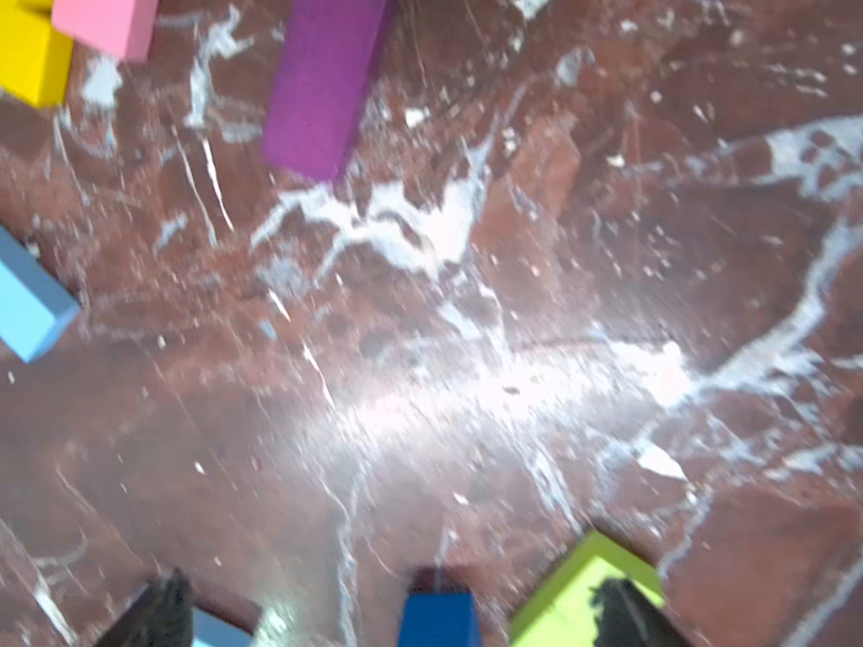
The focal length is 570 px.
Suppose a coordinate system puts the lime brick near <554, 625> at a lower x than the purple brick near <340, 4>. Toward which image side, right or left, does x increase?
left
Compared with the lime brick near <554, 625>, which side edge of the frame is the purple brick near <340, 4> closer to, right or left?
left
